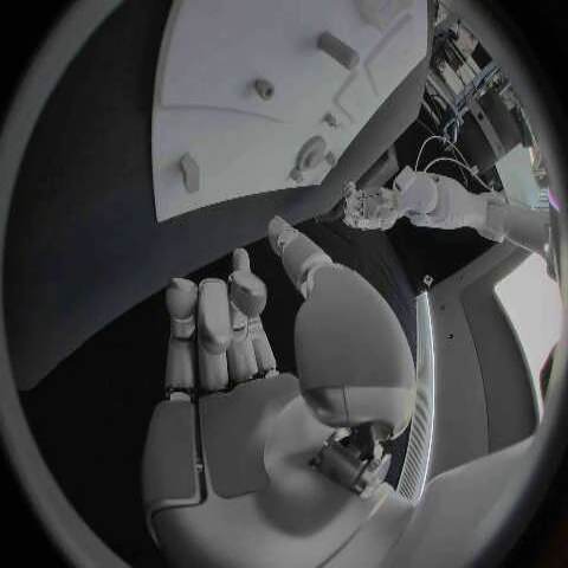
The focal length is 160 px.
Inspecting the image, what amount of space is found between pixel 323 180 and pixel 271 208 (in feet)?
0.613

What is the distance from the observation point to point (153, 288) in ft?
0.770

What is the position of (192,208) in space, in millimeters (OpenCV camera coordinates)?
(-111, -77, 178)

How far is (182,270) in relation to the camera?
274 mm

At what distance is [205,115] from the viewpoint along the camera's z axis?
0.319 ft

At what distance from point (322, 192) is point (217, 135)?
0.440 meters

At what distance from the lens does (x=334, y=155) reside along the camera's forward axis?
28.0 cm

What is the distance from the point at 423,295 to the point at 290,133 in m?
3.312

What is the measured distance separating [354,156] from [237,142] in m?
0.421

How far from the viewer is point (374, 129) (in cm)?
31.7

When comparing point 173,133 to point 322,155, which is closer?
point 173,133

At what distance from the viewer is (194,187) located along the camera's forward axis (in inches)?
4.83

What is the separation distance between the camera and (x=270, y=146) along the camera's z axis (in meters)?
0.180

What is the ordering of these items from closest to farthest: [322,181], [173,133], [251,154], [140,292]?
[173,133], [251,154], [140,292], [322,181]

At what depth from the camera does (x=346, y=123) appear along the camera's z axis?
0.742ft

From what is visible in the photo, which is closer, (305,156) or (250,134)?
(250,134)

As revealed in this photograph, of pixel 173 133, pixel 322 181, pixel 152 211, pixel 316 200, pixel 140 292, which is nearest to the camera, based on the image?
pixel 173 133

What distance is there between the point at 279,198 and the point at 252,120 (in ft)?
0.681

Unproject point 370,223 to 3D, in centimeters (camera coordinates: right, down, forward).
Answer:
(22.1, -11.9, 33.8)

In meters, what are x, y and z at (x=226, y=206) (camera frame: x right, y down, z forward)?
(-0.084, -0.100, 0.235)

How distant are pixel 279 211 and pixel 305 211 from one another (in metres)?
0.180

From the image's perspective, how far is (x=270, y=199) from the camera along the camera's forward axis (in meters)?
0.311
